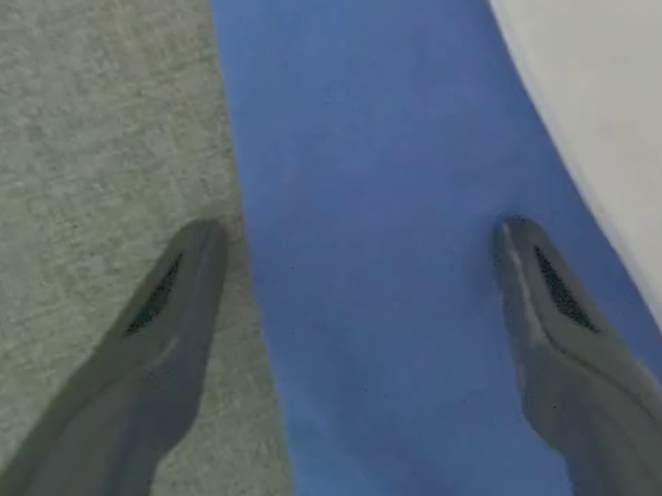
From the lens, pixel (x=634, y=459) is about 3 inches away.
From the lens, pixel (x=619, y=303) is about 4 inches away.
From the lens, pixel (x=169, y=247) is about 4 inches away.
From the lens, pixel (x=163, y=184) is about 4 inches away.
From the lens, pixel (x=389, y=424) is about 4 inches away.
